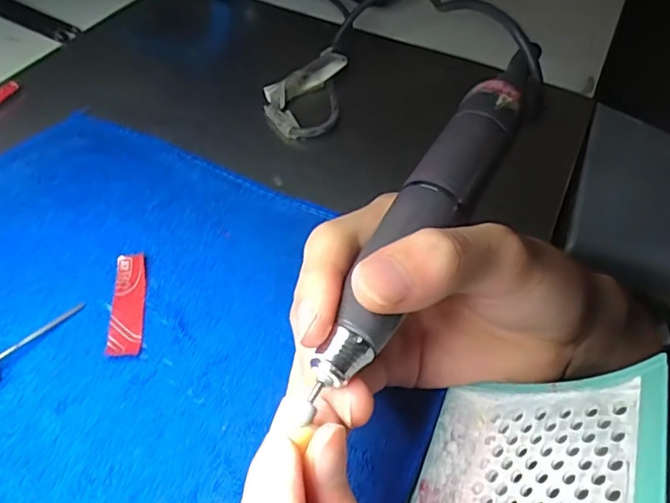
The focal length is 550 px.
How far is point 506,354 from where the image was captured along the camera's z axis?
0.225 meters

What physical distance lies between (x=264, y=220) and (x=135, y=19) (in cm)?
24.6

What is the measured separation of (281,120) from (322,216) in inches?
3.20

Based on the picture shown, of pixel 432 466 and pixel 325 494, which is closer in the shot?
pixel 325 494

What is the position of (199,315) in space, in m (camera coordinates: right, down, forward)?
(-0.062, 0.029, 0.252)

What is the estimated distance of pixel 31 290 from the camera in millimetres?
256

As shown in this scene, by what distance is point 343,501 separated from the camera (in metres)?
0.147

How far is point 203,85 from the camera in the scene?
0.378 meters

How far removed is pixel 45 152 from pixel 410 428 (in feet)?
0.824

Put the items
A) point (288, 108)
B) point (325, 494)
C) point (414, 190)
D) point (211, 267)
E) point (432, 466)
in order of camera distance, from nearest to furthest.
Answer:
point (325, 494), point (414, 190), point (432, 466), point (211, 267), point (288, 108)

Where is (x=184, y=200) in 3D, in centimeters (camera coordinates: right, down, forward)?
(-8.2, -2.8, 29.9)

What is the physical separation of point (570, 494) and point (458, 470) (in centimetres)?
4.4

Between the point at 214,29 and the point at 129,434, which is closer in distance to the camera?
the point at 129,434

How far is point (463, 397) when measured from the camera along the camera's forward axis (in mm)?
232

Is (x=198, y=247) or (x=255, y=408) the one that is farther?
(x=198, y=247)

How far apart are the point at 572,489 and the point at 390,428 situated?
7.2 cm

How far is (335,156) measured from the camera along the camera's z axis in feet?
1.091

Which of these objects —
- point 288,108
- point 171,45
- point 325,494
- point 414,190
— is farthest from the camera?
point 171,45

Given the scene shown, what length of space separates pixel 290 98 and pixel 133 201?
0.126 meters

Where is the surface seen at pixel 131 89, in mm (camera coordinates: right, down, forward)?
(-138, -110, 370)

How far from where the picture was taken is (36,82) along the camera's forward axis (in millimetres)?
372

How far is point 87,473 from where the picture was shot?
20.7cm

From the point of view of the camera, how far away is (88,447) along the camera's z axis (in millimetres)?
212
